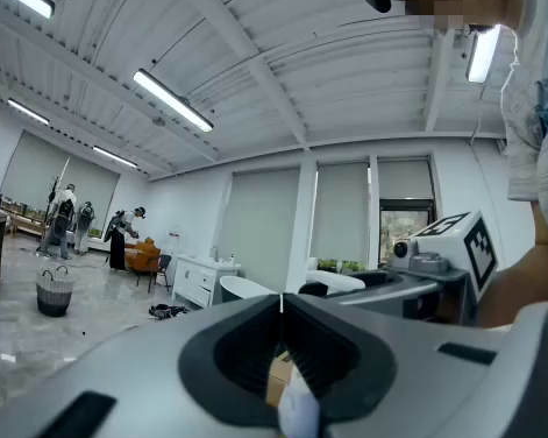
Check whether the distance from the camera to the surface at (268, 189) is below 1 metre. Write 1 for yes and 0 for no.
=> 0
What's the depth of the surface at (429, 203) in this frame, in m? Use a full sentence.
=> Along the camera's viewing axis, the surface at (429, 203) is 1.85 metres out.
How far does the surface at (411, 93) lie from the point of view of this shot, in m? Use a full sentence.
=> The camera is separated from the surface at (411, 93) by 1.38 metres.
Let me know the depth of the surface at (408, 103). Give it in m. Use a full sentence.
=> The distance from the camera to the surface at (408, 103) is 1.51 metres.
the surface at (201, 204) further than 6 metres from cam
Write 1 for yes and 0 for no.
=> 0
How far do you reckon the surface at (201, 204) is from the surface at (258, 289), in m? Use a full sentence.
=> Between the surface at (201, 204) and the surface at (258, 289), the distance is 2.24 metres.
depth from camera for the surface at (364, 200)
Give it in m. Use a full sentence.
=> The image puts the surface at (364, 200) at a depth of 2.23 metres.
